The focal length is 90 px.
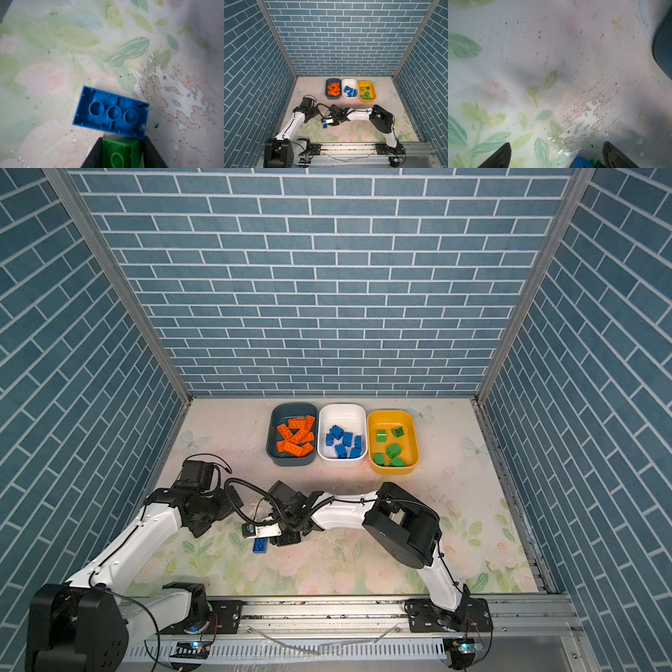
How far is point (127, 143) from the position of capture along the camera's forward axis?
0.077 metres

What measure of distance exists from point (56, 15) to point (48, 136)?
0.404 ft

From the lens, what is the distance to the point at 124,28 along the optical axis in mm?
127

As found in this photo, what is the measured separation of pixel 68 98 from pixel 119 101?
0.175ft

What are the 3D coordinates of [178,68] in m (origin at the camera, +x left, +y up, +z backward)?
(-0.094, 0.020, -0.126)

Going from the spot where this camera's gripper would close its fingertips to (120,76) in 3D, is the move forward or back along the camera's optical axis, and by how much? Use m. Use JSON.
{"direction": "forward", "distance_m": 0.023}

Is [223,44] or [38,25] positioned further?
[223,44]

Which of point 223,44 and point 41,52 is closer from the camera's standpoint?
point 41,52

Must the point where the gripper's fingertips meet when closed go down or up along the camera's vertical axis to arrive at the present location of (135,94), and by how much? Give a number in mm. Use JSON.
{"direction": "up", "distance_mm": 42}

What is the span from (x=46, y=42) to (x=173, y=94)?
16.4cm

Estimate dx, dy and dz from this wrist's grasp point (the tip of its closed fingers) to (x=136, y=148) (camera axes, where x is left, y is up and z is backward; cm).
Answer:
(-1.4, 0.0, 1.1)

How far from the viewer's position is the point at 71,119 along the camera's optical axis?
10.1 centimetres

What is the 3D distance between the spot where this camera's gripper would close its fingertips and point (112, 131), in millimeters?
17

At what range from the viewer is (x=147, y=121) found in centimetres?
10.8

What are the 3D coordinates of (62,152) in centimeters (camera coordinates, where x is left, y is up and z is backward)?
(4.8, -6.3, -9.5)

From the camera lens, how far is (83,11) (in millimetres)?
124

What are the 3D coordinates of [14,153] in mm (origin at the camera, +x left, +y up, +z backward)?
(87, -58, -92)

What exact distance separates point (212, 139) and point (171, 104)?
0.249 ft

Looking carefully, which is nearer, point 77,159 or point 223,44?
point 77,159

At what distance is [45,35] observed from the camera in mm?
114

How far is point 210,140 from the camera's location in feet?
0.368

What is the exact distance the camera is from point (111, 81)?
11.3cm

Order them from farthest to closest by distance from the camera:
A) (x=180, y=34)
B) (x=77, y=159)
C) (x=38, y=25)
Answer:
1. (x=180, y=34)
2. (x=38, y=25)
3. (x=77, y=159)

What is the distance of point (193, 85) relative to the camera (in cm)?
12.4

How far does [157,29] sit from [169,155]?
0.157 meters

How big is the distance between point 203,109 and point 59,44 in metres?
0.200

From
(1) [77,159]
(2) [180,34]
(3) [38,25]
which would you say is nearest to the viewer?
(1) [77,159]
